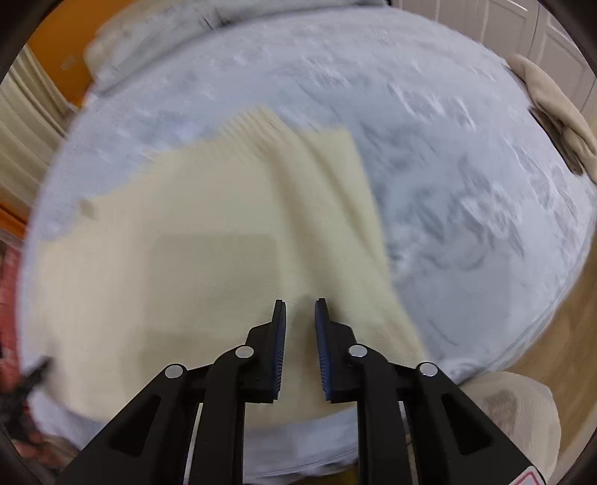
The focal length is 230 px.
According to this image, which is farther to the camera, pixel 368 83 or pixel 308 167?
pixel 368 83

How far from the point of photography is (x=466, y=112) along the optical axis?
0.199 meters

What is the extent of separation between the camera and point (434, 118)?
199mm

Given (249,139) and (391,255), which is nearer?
(391,255)

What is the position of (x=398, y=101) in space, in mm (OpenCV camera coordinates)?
(117, -177, 214)

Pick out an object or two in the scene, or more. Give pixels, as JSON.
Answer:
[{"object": "ribbed strip", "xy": [256, 127]}]

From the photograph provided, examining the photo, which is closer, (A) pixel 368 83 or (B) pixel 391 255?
(B) pixel 391 255

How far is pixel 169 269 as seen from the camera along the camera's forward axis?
14.4 centimetres

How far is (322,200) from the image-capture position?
149 millimetres

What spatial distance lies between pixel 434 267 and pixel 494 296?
0.060 meters

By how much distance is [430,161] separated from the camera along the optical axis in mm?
179

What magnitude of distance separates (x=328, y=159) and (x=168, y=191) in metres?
0.132

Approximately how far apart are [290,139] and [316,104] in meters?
0.094

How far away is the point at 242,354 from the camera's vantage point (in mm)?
73

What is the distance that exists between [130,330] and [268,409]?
113 millimetres

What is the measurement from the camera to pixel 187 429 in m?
0.049

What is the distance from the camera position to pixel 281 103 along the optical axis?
234 mm

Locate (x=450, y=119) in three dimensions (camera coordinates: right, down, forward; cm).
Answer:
(17.7, -15.5, 19.7)
